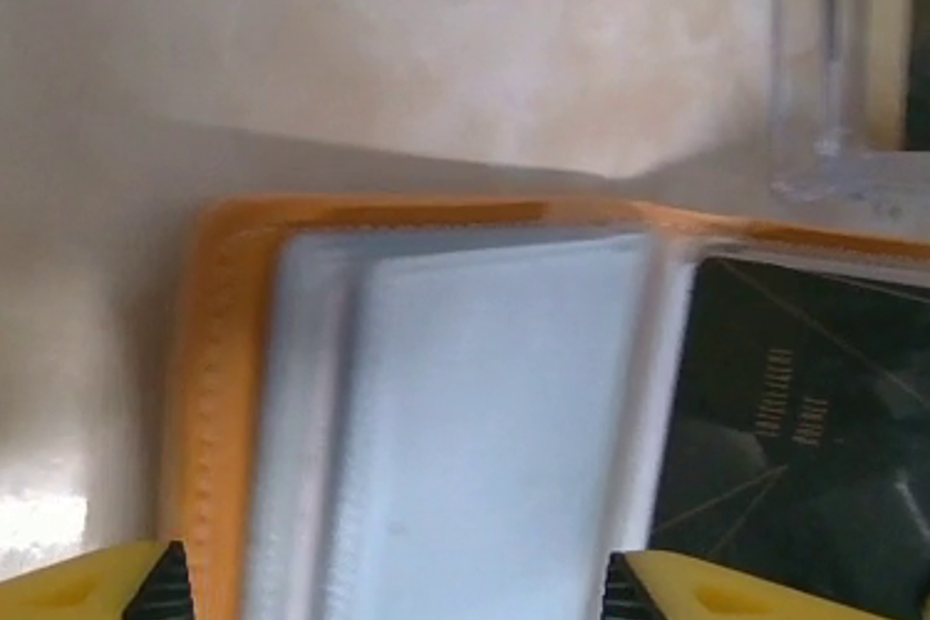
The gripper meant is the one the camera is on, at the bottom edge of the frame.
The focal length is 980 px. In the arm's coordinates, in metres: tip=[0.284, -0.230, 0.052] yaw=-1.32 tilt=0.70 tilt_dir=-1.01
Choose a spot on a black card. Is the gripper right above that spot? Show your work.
Black card: pixel (854, 430)
Going straight down, the gripper lands at: (268, 496)
Error right in the picture ≈ 0.090 m
Error up in the picture ≈ -0.010 m (measured in the arm's xy plane; from this camera angle, the point appears above the landing spot)
Picture right, in the arm's axes = (cos(yaw), sin(yaw)) = (cos(-1.32), sin(-1.32)) = (0.248, -0.969)
Picture up, in the arm's axes = (-sin(yaw), cos(yaw)) = (0.969, 0.248)
Move = error right × picture right + error up × picture up = 0.090 × (0.248, -0.969) + (-0.010) × (0.969, 0.248) = (0.013, -0.090) m
Target = tip + move = (0.284, -0.230) + (0.013, -0.090) = (0.297, -0.320) m
Length of the move = √(0.013² + (-0.090)²) = 0.091 m
Lined up (within 0.02 m)? 0.091 ≥ 0.02, so no
